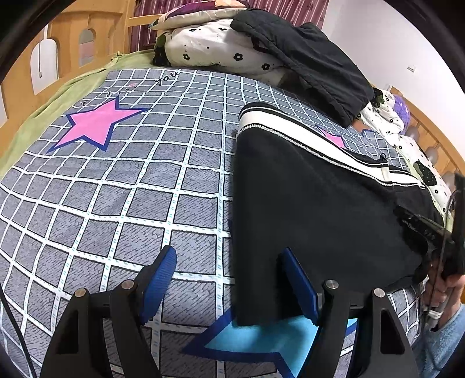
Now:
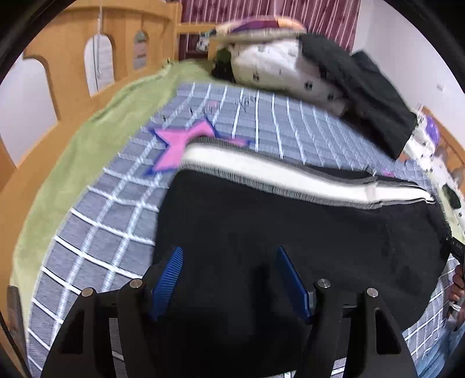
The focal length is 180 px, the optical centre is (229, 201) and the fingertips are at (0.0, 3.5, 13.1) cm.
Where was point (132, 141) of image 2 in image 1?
[51, 126]
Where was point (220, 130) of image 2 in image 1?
[124, 103]
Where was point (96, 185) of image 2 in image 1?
[17, 164]
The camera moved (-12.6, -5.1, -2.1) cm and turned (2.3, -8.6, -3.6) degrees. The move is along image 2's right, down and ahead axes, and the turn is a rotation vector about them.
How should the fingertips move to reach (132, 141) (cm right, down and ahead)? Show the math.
In image 1: (51, 126)
Lens distortion: too large to triangulate
Depth by eye ≈ 25.1 cm
Right of the camera ≈ -15.9 cm
Down from the camera ≈ -9.9 cm
Offset = (right, down, depth) - fingertips = (-15.9, -9.9, 25.1) - (0.0, 3.5, 13.1) = (-15.9, -13.4, 12.0) cm
Would the fingertips close on that exact spot? no
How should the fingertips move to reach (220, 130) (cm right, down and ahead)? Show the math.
In image 1: (124, 103)
Lens distortion: too large to triangulate
Depth by eye ≈ 30.3 cm
Right of the camera ≈ -1.6 cm
Down from the camera ≈ -12.7 cm
Offset = (right, down, depth) - fingertips = (-1.6, -12.7, 30.3) - (0.0, 3.5, 13.1) = (-1.6, -16.2, 17.2) cm
Would the fingertips close on that exact spot? no
